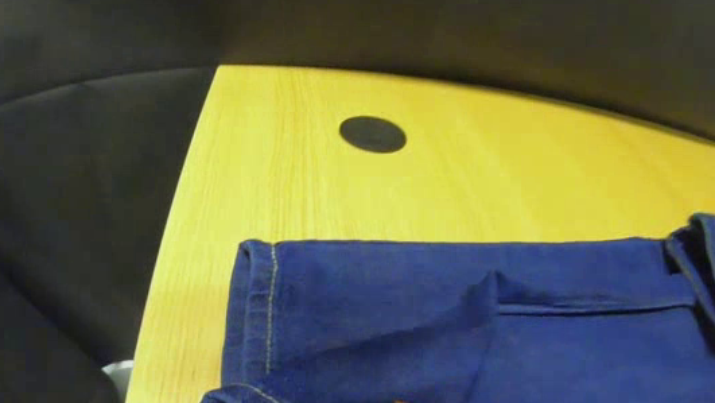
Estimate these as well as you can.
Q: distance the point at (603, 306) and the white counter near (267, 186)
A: I can't tell, because I don't see any white counter.
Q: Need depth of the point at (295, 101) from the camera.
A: 36.8 cm.
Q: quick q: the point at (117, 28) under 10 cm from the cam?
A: No.
